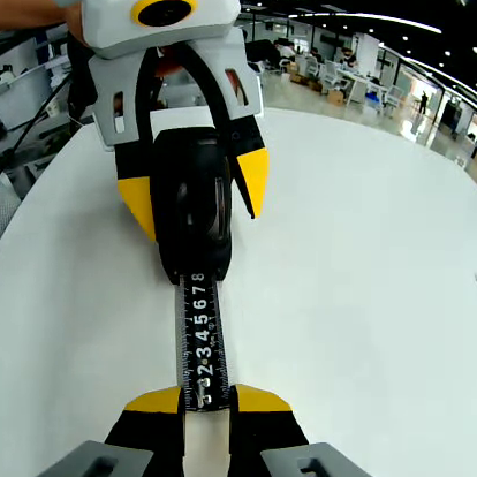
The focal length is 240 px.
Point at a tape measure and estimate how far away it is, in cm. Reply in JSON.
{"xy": [203, 350], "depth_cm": 12.7}
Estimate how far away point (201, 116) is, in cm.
39.9
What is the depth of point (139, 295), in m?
0.163
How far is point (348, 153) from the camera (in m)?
0.308
